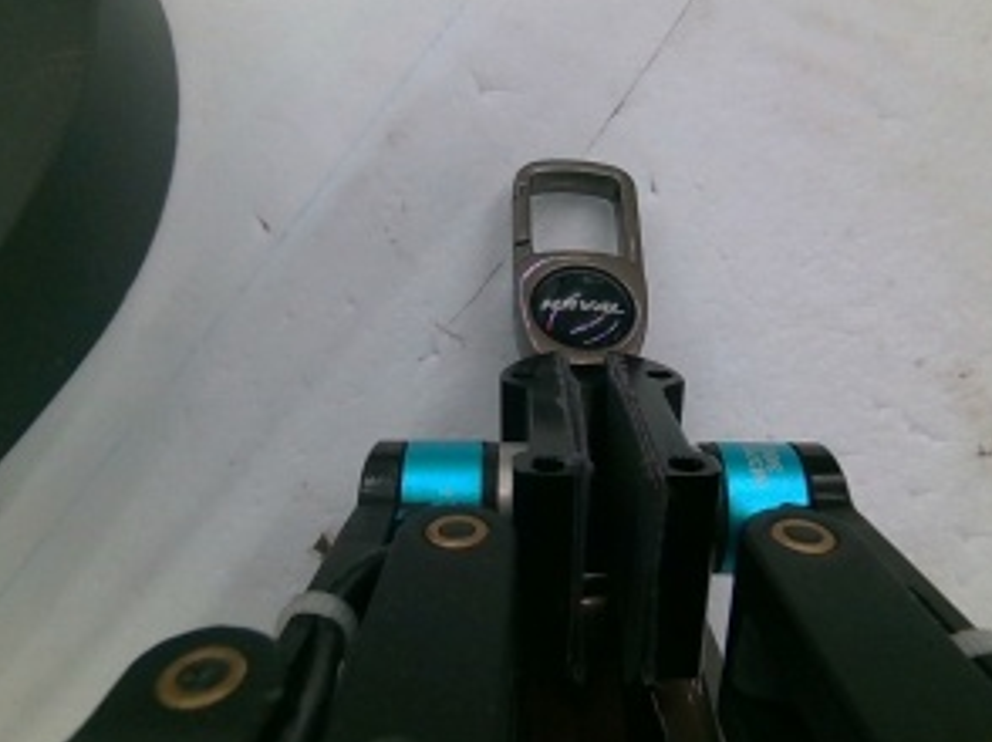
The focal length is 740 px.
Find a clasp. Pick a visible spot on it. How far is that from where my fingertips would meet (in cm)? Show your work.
Where the fingertips would meet: pixel (575, 429), depth ≈ 11.4 cm
Clasp: pixel (575, 278), depth ≈ 10.1 cm
Forward = object depth - fingertip depth = 10.1 - 11.4 = -1.3 cm
Right of the fingertips ≈ -0.1 cm
Down from the fingertips ≈ -2.2 cm
Distance = sqrt(forward^2 + right^2 + down^2) = sqrt((-1.3)^2 + (-0.1)^2 + (-2.2)^2) = 2.6 cm
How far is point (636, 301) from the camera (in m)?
0.10
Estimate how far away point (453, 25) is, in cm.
14.0
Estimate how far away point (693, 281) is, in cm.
13.1
